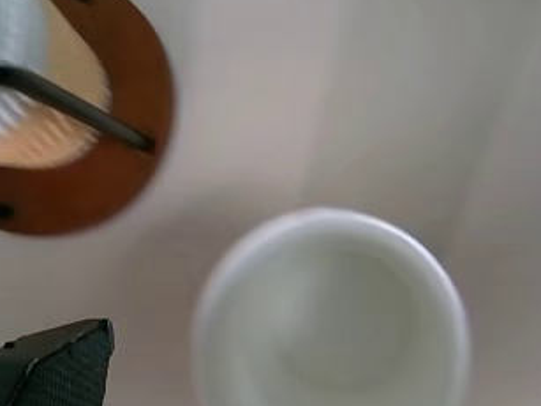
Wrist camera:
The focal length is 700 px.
How far is the surface at (99, 165) from the surface at (66, 216)?

approximately 2.4 cm

Check which of the surface at (99, 165) and the surface at (300, 376) is farther from the camera.

the surface at (99, 165)

depth from camera for the surface at (526, 36)

approximately 26.7 cm

